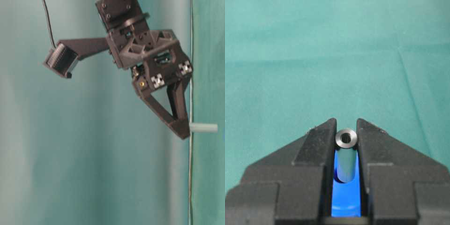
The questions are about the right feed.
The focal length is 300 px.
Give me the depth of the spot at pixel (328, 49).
Approx. 349 millimeters

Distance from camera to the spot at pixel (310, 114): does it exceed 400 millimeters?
No

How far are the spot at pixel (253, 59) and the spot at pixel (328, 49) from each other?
Approx. 84 millimeters

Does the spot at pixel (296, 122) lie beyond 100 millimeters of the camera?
Yes

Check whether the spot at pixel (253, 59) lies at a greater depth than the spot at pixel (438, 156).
Yes

